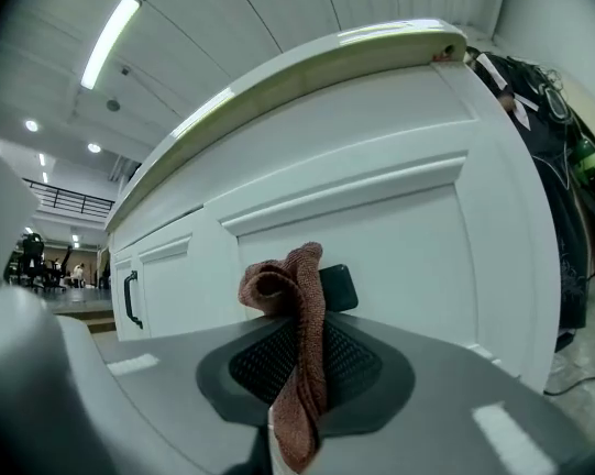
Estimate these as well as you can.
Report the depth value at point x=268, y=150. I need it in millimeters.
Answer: 162 mm
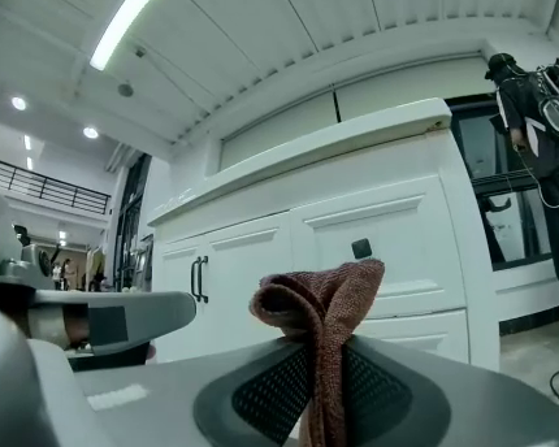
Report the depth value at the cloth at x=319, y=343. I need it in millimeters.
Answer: 85 mm
